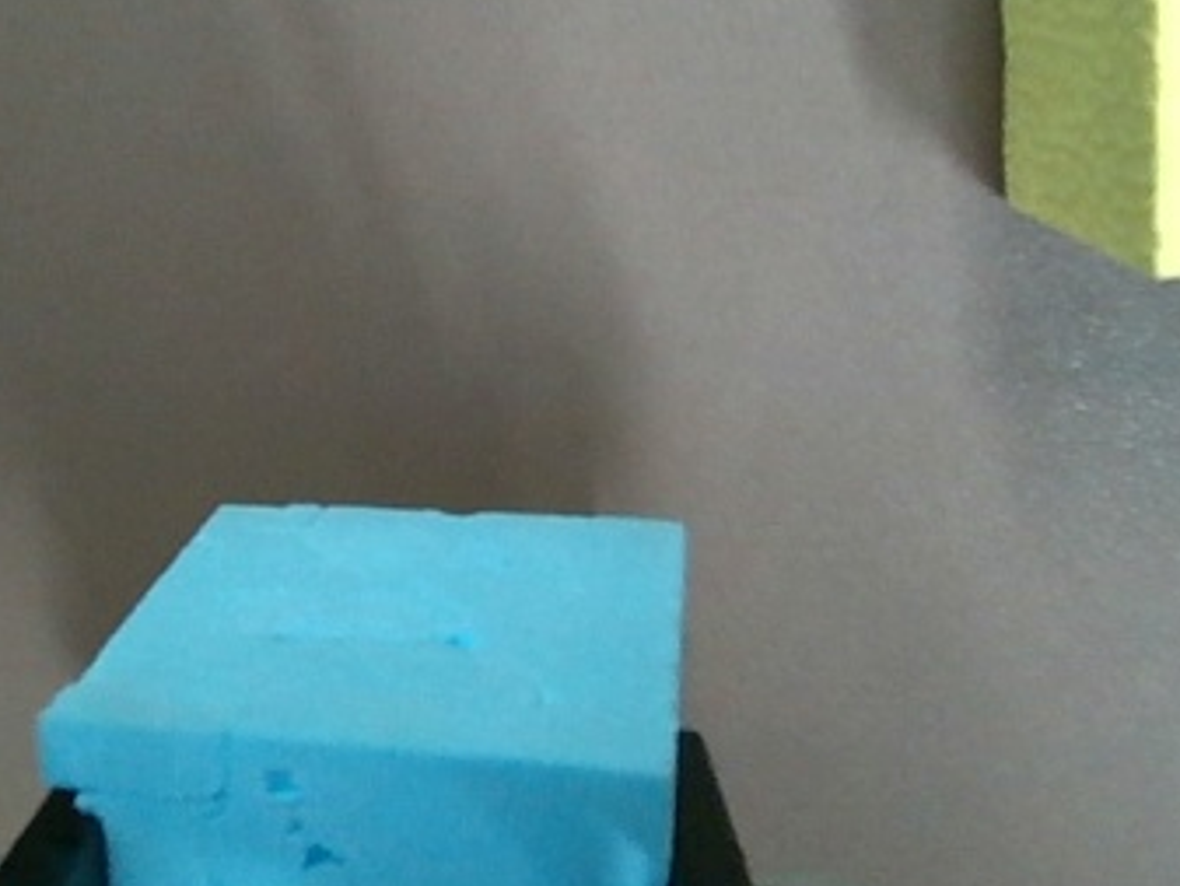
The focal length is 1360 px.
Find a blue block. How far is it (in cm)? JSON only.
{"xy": [369, 747], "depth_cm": 12.5}
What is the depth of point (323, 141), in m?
0.197
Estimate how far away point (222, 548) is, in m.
0.171
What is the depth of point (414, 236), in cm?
19.8
